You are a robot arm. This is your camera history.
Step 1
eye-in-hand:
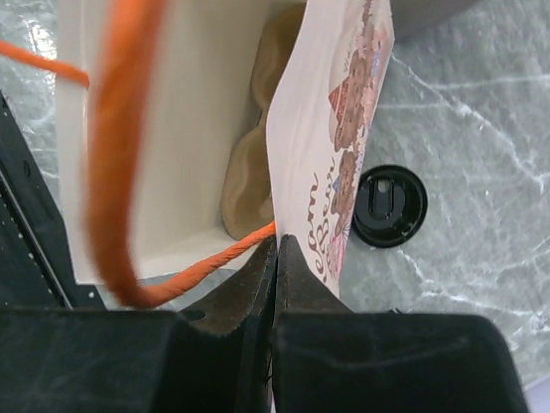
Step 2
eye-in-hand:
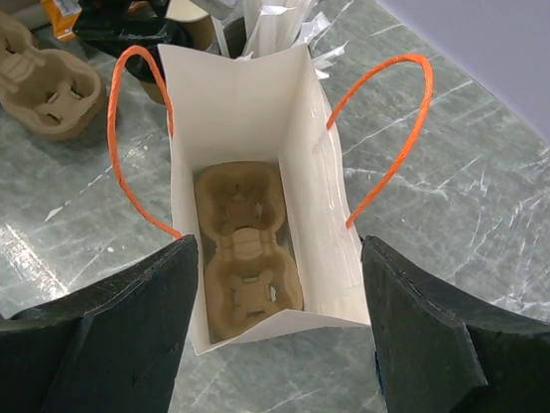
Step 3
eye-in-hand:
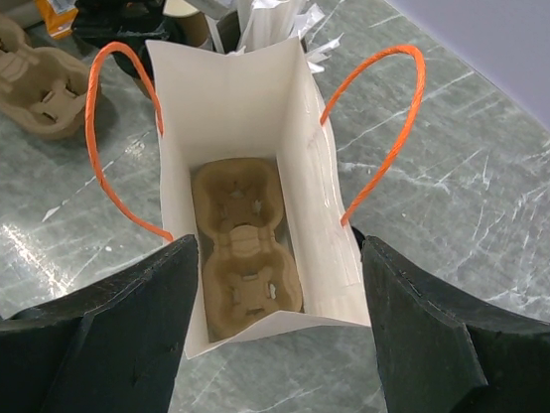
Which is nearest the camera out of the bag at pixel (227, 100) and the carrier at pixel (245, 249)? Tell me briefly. Looks like the bag.
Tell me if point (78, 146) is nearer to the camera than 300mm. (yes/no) no
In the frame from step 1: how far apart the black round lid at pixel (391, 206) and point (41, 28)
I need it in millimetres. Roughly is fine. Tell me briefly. About 378mm apart.
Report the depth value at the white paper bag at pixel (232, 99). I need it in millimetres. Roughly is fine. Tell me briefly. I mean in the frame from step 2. The depth is 339mm.
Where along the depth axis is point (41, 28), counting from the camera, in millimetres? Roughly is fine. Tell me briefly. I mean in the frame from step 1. I'd estimate 351mm.
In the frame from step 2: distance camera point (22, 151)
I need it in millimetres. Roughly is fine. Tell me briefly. About 524mm from the camera.
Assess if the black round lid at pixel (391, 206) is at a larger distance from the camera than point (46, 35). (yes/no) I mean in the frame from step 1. yes
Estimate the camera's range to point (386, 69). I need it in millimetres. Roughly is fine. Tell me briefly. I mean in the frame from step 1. Roughly 407mm.
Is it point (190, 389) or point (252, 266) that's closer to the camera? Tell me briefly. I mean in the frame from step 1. Point (190, 389) sits closer.
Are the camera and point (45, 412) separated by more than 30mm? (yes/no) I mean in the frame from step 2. yes
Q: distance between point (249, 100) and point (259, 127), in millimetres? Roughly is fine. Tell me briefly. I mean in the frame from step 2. Approximately 58mm.
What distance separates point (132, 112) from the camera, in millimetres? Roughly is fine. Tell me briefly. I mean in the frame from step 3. The camera is 546mm from point (132, 112).
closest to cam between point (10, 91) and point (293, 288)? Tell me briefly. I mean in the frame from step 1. Point (293, 288) is the nearer one.
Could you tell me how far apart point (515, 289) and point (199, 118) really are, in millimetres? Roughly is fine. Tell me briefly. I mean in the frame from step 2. It's about 479mm.
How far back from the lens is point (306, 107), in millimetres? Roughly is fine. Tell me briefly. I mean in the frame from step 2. About 315mm from the camera.
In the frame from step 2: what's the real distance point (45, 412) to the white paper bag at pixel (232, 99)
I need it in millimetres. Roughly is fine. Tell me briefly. Close to 301mm.
